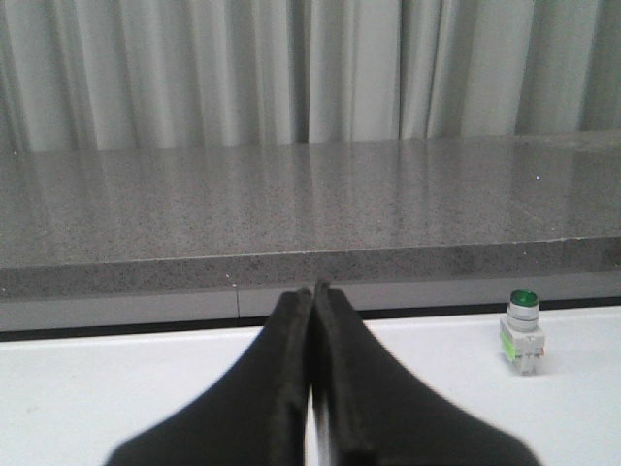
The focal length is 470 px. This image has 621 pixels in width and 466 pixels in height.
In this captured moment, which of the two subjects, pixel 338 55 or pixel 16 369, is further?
pixel 338 55

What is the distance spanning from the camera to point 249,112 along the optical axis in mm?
1137

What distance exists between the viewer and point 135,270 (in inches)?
20.75

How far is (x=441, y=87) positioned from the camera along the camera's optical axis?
1104 millimetres

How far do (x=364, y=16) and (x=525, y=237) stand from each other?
676 mm

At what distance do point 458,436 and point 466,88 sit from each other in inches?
46.98

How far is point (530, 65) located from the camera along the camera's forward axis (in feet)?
3.729

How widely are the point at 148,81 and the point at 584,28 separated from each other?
39.30 inches

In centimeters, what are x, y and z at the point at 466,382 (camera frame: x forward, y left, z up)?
(46.3, -15.0, -16.6)

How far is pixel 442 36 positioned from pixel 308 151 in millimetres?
395

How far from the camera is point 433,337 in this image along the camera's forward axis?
535 mm

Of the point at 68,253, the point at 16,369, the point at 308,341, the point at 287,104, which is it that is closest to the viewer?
the point at 308,341

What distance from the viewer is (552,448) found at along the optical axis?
1.267 feet

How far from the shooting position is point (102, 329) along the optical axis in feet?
1.858

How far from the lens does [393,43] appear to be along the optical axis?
3.471 feet

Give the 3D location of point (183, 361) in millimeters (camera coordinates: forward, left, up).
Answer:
(509, 136, -160)

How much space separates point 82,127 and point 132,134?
0.111m

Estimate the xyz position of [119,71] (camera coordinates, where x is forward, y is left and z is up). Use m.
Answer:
(1.085, 0.433, 0.317)

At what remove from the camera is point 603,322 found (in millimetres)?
548

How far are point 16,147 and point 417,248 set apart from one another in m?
1.033

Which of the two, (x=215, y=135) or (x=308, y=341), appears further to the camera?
(x=215, y=135)

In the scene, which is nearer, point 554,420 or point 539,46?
point 554,420

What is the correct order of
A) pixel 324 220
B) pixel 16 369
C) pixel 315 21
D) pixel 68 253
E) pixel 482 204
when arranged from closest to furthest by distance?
pixel 16 369 < pixel 68 253 < pixel 324 220 < pixel 482 204 < pixel 315 21
